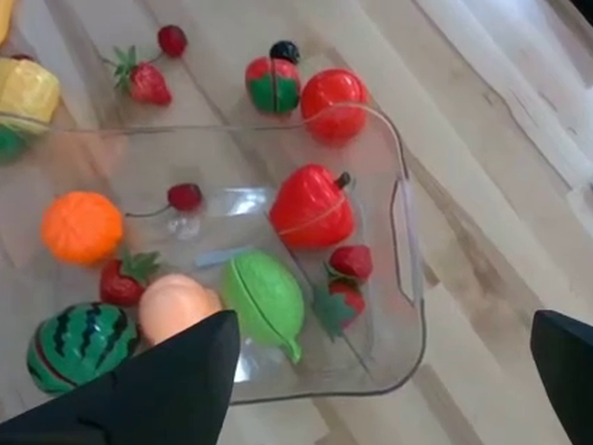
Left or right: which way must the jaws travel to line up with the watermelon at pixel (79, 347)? Left.
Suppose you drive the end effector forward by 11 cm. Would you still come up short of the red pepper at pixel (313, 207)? yes
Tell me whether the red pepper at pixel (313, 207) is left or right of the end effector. Should be left.
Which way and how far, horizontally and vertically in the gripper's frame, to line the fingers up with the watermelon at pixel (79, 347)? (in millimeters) The alignment correction needed for the watermelon at pixel (79, 347) in gripper coordinates is 171 mm left and 89 mm down.
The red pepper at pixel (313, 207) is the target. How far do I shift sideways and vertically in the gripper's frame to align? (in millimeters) Move the gripper 39 mm left and 25 mm down.
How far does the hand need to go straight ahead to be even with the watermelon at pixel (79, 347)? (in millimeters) 133 mm or so.
